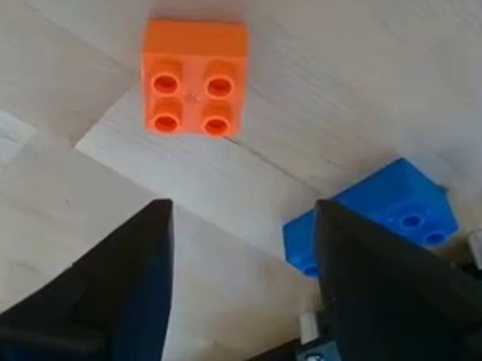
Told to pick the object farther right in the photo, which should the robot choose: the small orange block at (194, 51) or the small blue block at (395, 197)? The small blue block.
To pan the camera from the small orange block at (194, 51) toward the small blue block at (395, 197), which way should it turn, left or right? Right.
